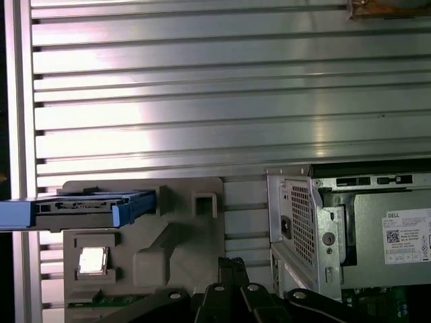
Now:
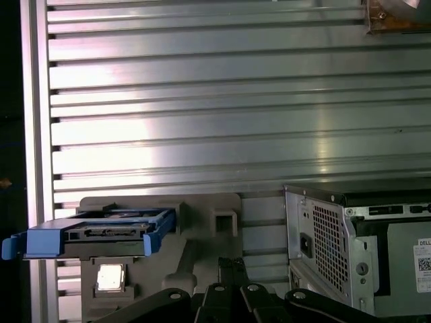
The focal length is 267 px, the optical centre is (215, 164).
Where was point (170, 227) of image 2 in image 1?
[148, 206]
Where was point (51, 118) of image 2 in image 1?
[35, 103]
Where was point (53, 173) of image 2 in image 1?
[37, 157]
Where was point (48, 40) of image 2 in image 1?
[31, 24]
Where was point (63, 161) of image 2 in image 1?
[47, 145]
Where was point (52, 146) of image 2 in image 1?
[35, 130]
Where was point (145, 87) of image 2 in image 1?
[128, 72]
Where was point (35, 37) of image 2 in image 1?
[18, 22]
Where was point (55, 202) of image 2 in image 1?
[39, 186]
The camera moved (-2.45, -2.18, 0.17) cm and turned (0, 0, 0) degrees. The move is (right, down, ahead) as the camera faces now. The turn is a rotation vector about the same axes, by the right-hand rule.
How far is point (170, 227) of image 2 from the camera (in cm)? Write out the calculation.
Match in image 1: (148, 206)
Lens distortion: small
With the camera's turn undone = (148, 206) rotated by (0, 0, 0) degrees = (148, 206)
Disparity in x = 148 - 170 = -22 px
Pixels from centre = 148 - 215 = -67 px
Depth = (focal length · move right - pixels from centre · move ahead) / disparity = (267 · (-2.45) - (-67) · 0.17) / (-22) = (-654.15 - (-11.39)) / (-22) = -642.76 / (-22) = 29.2 cm
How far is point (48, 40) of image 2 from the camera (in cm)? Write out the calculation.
Match in image 1: (31, 24)
Lens distortion: small
With the camera's turn undone = (31, 24) rotated by (0, 0, 0) degrees = (31, 24)
Disparity in x = 31 - 48 = -17 px
Pixels from centre = 31 - 215 = -184 px
Depth = (focal length · move right - pixels from centre · move ahead) / disparity = (267 · (-2.45) - (-184) · 0.17) / (-17) = (-654.15 - (-31.28)) / (-17) = -622.87 / (-17) = 36.6 cm
